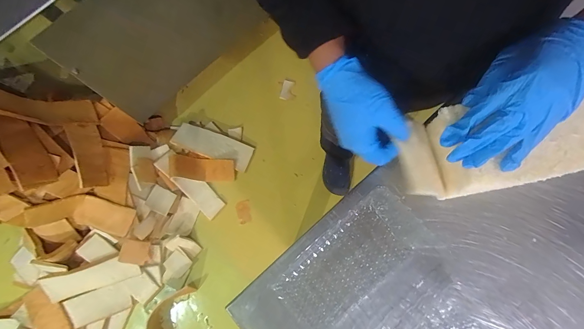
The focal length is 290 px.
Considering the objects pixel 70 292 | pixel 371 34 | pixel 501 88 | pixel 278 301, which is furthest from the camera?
pixel 70 292

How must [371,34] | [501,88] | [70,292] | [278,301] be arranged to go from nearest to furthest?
[501,88] → [371,34] → [278,301] → [70,292]

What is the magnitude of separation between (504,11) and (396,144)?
6.94 inches

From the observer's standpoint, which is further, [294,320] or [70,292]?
[70,292]

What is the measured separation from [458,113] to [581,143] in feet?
0.442

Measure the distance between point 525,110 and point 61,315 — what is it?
152.5cm

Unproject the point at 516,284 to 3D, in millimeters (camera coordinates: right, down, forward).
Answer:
(299, 160, 386)

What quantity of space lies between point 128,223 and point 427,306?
1.087 metres

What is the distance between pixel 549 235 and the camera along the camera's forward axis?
0.398 meters

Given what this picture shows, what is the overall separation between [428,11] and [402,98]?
10.1 centimetres

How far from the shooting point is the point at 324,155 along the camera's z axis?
4.177ft

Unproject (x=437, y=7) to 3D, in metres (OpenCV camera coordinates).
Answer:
(0.167, -0.180, 0.333)

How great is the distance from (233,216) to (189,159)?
12.02 inches

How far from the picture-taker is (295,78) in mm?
1328

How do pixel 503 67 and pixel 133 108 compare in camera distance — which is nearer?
pixel 503 67

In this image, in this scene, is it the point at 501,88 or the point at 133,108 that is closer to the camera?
the point at 501,88

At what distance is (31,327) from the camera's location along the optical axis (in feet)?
3.666

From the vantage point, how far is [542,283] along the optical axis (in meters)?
0.386

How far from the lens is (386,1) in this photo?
343 millimetres

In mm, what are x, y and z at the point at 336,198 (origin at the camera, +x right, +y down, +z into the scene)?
(185, 141, 1217)

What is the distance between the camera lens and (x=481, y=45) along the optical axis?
1.064 ft

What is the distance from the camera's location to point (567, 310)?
1.234ft

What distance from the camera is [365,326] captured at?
38.4 cm
